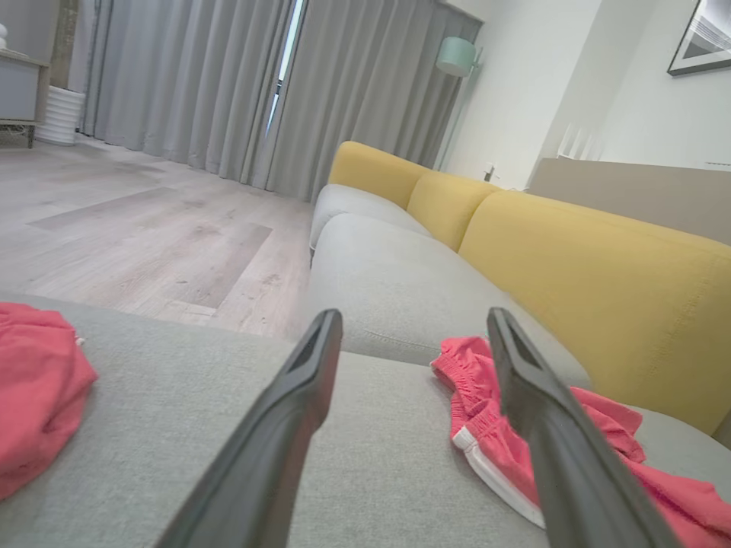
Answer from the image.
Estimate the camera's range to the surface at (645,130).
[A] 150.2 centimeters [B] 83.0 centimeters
A
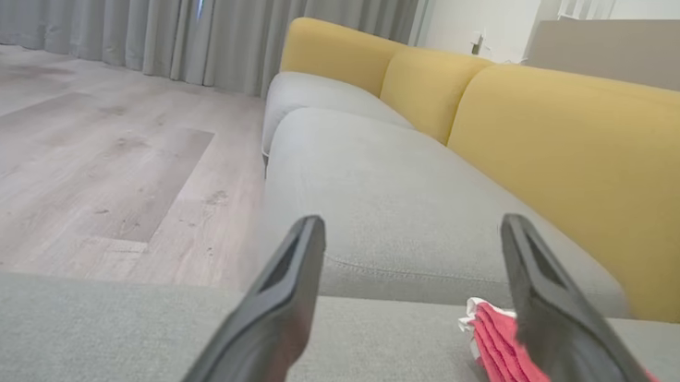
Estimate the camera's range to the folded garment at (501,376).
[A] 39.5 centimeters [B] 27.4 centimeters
B
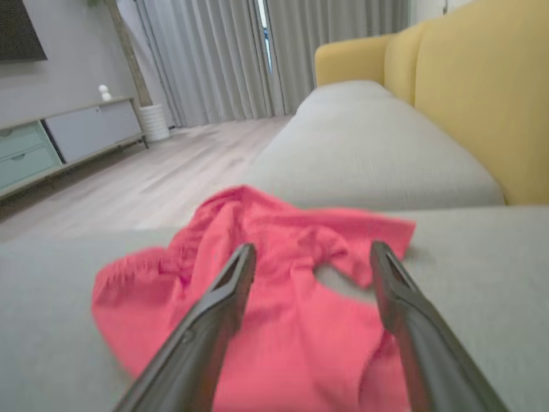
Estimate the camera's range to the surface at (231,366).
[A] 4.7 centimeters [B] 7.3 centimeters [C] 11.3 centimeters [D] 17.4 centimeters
D
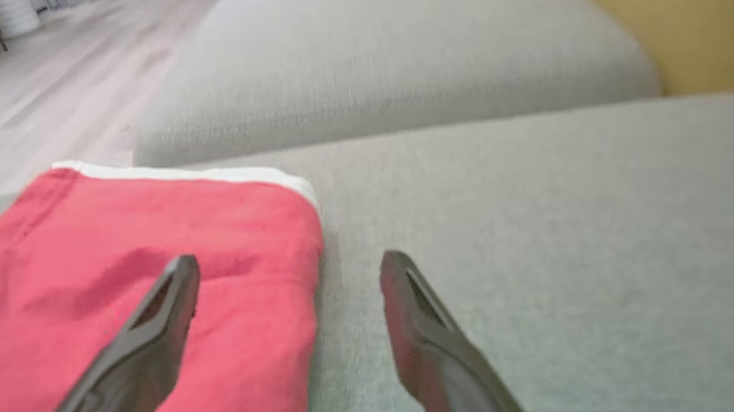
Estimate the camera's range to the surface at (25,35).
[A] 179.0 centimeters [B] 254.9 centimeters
B
